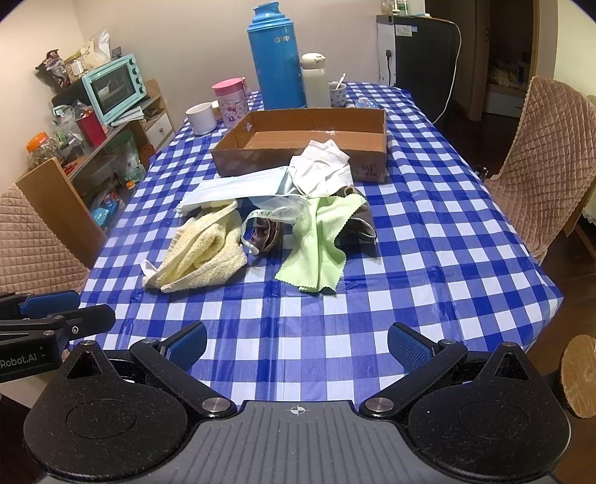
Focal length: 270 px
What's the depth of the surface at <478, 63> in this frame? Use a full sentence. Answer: The depth of the surface at <478, 63> is 1.785 meters.
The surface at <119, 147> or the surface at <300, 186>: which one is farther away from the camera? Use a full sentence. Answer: Out of the surface at <119, 147> and the surface at <300, 186>, the one further from the camera is the surface at <119, 147>.
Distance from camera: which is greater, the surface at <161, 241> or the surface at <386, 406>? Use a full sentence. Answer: Looking at the surface at <161, 241> and the surface at <386, 406>, the one further back is the surface at <161, 241>.
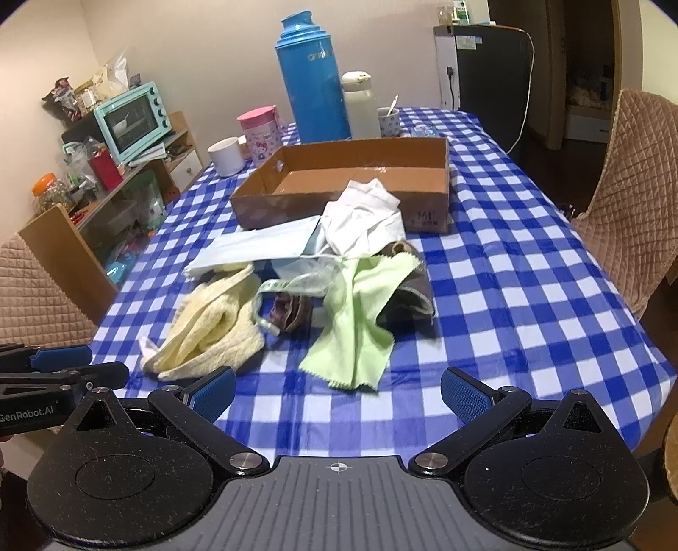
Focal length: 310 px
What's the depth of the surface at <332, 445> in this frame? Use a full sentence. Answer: The depth of the surface at <332, 445> is 0.254 meters.
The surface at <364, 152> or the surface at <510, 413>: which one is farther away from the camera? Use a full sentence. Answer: Out of the surface at <364, 152> and the surface at <510, 413>, the one further from the camera is the surface at <364, 152>.
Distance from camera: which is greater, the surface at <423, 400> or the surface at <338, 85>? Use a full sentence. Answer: Looking at the surface at <423, 400> and the surface at <338, 85>, the one further back is the surface at <338, 85>.
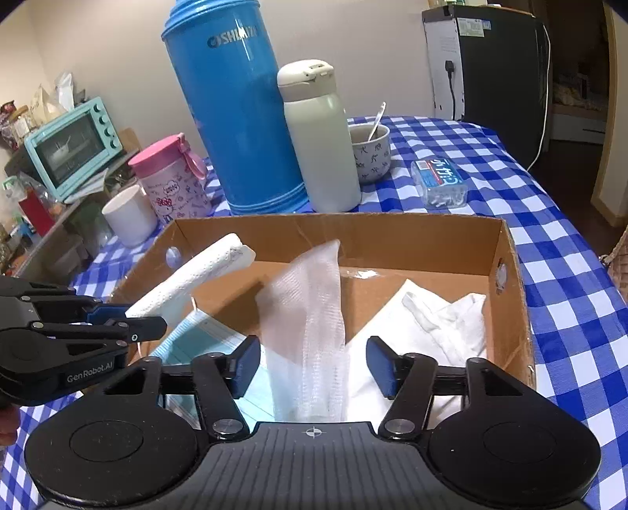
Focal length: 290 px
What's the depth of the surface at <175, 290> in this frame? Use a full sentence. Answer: The depth of the surface at <175, 290> is 0.201 meters.
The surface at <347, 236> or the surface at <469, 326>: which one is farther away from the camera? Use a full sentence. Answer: Out of the surface at <347, 236> and the surface at <469, 326>, the one further from the camera is the surface at <347, 236>.
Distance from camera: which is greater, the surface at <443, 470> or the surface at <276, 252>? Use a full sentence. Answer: Looking at the surface at <443, 470> and the surface at <276, 252>, the one further back is the surface at <276, 252>.
